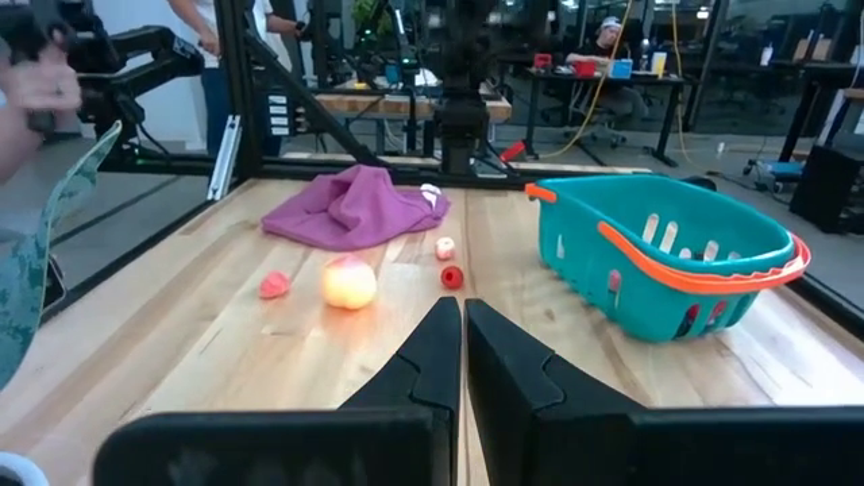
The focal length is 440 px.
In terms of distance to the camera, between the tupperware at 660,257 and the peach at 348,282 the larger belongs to the peach.
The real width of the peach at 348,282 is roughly 5 cm.
